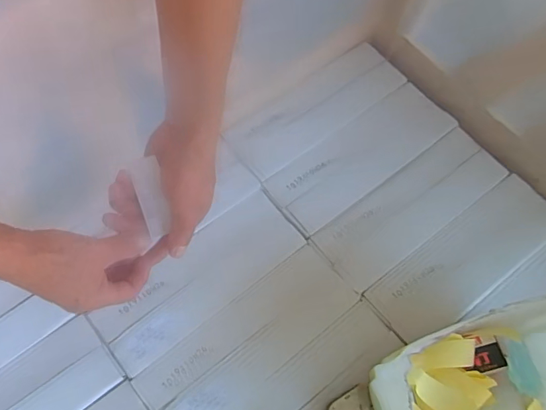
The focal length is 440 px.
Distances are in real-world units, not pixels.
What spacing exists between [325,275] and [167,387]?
0.265m

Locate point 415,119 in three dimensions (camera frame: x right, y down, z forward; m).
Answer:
(0.226, -0.131, 0.767)

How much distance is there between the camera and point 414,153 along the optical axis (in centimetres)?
73.7

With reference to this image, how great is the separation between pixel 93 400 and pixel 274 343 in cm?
24.8

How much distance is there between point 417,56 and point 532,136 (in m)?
0.219

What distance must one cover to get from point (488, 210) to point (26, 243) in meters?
0.621

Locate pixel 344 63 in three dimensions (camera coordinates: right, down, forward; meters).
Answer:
(0.117, -0.234, 0.811)

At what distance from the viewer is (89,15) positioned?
0.428m

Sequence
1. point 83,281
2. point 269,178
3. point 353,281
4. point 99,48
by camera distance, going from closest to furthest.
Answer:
point 83,281 < point 99,48 < point 353,281 < point 269,178

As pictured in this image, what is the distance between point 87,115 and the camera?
0.484m

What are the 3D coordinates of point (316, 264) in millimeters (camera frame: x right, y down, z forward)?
(59, 88, 631)

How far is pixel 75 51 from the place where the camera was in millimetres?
441

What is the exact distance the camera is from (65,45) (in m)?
0.431

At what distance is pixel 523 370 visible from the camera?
53.1 centimetres

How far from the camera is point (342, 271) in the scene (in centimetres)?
63.0

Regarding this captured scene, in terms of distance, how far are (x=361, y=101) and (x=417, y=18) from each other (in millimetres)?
143

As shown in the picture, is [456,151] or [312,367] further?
[456,151]

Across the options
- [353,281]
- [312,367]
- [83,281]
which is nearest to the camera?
[83,281]

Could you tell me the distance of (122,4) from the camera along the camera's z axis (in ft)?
1.429

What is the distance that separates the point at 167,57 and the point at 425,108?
0.520m

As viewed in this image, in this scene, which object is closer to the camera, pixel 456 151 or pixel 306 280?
pixel 306 280

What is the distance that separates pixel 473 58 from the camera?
28.04 inches
